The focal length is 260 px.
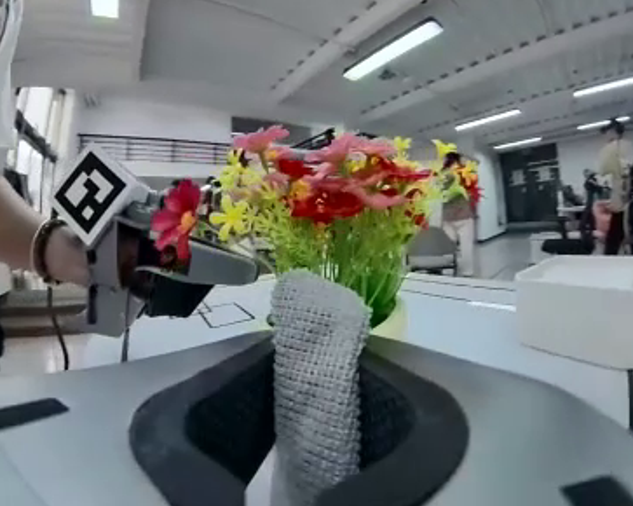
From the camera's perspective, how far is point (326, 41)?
238.2 cm

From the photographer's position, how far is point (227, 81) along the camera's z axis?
308.9 centimetres

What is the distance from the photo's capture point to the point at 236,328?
361 mm

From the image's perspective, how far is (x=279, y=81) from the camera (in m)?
3.246

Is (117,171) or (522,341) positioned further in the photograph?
(522,341)

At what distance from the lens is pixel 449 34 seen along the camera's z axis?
2.232 meters

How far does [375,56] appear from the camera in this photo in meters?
2.212

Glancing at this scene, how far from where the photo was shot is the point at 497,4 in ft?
5.356

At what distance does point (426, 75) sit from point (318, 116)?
1.933 meters

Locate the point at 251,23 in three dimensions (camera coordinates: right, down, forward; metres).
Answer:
(-0.658, -2.298, 1.992)

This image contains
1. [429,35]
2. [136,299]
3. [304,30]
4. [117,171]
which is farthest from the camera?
[304,30]

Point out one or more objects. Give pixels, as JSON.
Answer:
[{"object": "pot", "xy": [394, 320]}, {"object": "grey knitted cloth", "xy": [319, 398]}]

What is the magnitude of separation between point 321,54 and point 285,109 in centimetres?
142.6

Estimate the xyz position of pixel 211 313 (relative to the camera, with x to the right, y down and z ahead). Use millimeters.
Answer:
(-169, 102, 417)

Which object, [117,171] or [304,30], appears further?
[304,30]

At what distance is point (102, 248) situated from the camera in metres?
0.180

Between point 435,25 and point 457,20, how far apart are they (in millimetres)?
764

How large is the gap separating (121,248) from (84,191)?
0.057 meters
